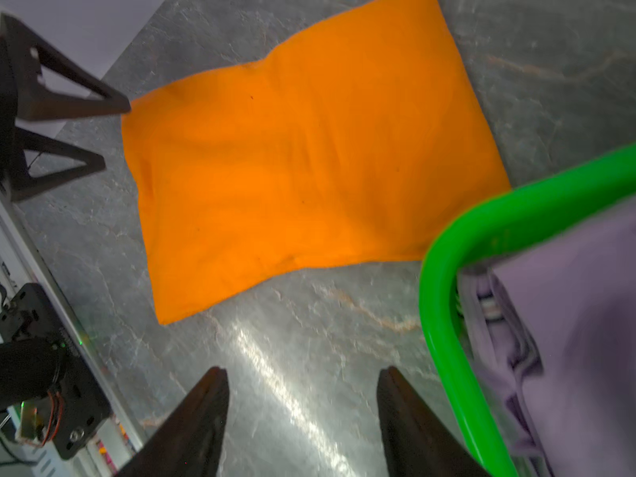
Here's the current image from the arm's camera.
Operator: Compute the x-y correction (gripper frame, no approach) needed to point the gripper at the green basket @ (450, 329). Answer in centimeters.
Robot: 8.4 cm right, 2.2 cm down
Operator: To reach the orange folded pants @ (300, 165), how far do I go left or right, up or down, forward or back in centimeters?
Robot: 0.2 cm right, 2.7 cm up, 20.5 cm forward
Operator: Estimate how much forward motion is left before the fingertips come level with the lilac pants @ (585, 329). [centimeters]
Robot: about 4.7 cm
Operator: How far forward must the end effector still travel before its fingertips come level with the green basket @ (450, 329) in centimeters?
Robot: about 4.8 cm
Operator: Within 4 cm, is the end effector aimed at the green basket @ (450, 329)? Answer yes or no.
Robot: no
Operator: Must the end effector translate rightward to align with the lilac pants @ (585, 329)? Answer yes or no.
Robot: yes
